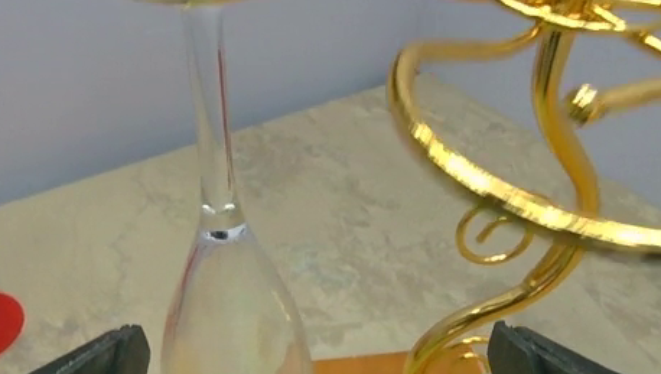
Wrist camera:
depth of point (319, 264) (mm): 540
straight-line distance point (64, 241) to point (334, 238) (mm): 240
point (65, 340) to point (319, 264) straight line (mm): 210
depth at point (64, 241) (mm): 550
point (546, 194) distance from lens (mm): 640
